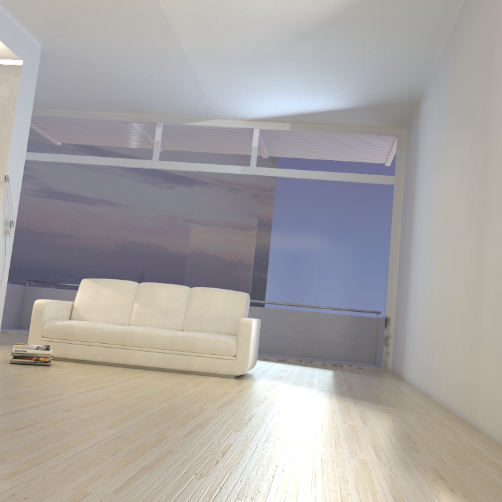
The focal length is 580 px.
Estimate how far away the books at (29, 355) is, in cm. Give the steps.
Endpoints: (11, 354), (52, 355)
Real size ≈ 36.2 cm
Size in pixels = √((52 - 11)² + (355 - 354)²) = 41 px
Distance from the camera = focal length × real size / size in pixels = 580 × 36.2 / 41 = 512.1 cm
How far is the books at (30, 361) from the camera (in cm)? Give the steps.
Endpoints: (10, 360), (51, 363)
Real size ≈ 36.0 cm
Size in pixels = √((51 - 10)² + (363 - 360)²) = 41 px
Distance from the camera = focal length × real size / size in pixels = 580 × 36.0 / 41 = 509.3 cm
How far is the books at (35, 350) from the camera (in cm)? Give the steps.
Endpoints: (13, 349), (52, 350)
Real size ≈ 34.7 cm
Size in pixels = √((52 - 13)² + (350 - 349)²) = 39 px
Distance from the camera = focal length × real size / size in pixels = 580 × 34.7 / 39 = 516.1 cm
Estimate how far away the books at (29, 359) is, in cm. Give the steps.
Endpoints: (12, 358), (52, 359)
Real size ≈ 35.6 cm
Size in pixels = √((52 - 12)² + (359 - 358)²) = 40 px
Distance from the camera = focal length × real size / size in pixels = 580 × 35.6 / 40 = 516.2 cm
